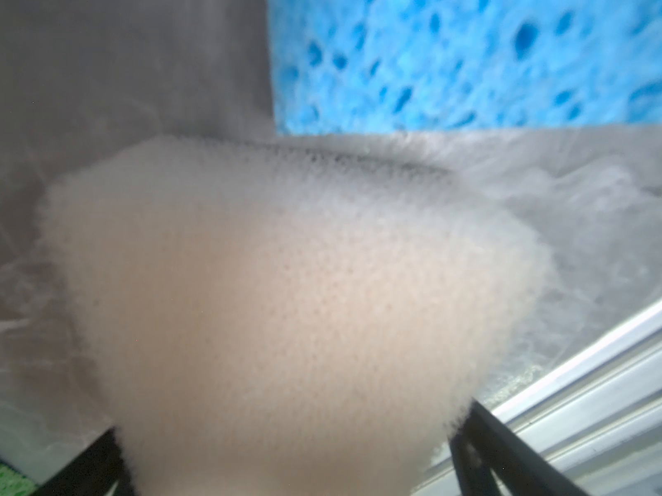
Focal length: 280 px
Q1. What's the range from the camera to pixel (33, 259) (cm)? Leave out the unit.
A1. 6.2

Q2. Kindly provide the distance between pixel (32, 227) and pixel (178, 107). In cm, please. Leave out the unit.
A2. 4.6

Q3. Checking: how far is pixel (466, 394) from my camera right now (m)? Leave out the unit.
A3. 0.089

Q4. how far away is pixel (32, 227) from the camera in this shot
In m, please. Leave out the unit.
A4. 0.058

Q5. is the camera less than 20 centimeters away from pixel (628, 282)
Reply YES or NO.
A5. YES

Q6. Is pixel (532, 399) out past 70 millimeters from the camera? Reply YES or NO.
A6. YES

